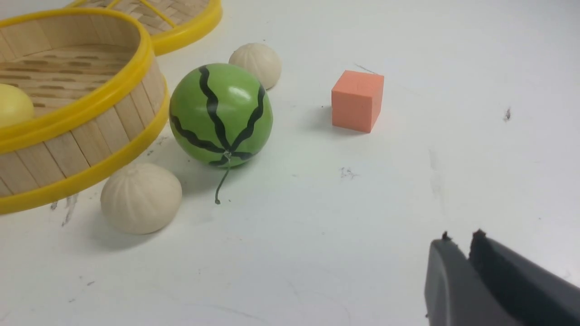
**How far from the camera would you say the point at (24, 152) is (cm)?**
About 27.9 centimetres.

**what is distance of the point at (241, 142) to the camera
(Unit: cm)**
Maybe 28.4 centimetres.

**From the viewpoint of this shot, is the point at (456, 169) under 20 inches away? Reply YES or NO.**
YES

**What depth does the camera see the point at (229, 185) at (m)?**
0.305 metres.

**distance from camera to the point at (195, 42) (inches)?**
It's 19.3 inches away.

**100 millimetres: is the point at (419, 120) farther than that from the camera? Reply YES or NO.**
YES

